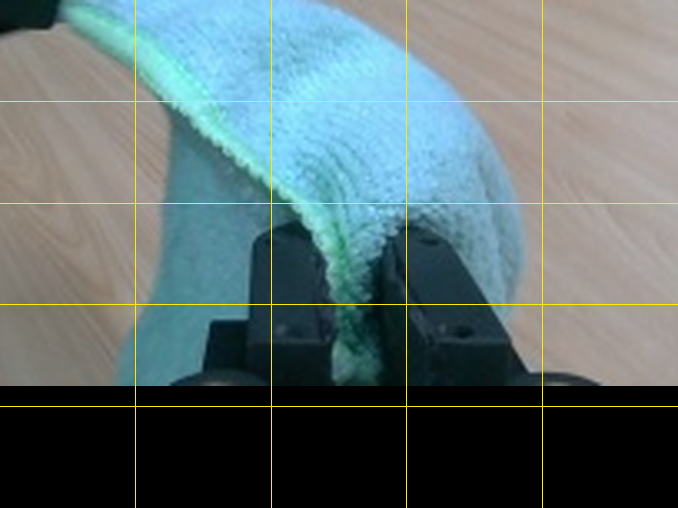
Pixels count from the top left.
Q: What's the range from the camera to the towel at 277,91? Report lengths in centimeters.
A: 11.8 cm, roughly.
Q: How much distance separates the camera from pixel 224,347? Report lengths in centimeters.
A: 8.1 cm from the camera.
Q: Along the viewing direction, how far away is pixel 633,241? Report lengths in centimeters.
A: It's roughly 36.0 cm from the lens.
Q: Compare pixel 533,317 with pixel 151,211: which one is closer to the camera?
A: I'd say pixel 533,317.
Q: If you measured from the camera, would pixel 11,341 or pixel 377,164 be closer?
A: The closer one is pixel 377,164.
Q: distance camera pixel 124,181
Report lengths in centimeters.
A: Pixel 124,181 sits about 39.6 cm away.
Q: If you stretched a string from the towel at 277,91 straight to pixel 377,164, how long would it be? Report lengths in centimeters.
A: About 2.3 cm.
